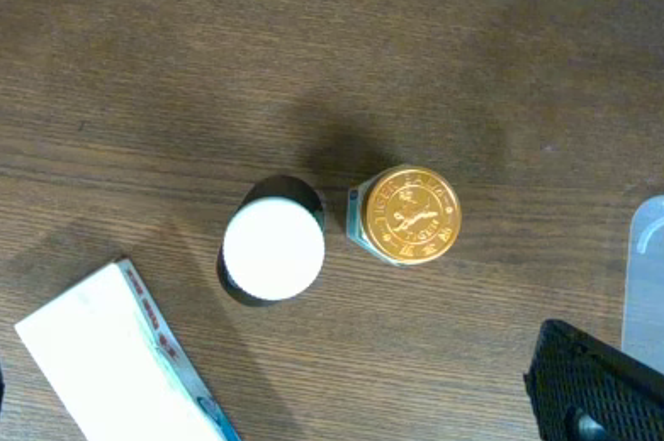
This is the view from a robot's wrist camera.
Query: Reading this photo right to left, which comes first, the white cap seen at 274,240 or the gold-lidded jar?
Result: the gold-lidded jar
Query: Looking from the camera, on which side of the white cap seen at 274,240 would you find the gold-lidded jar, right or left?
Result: right
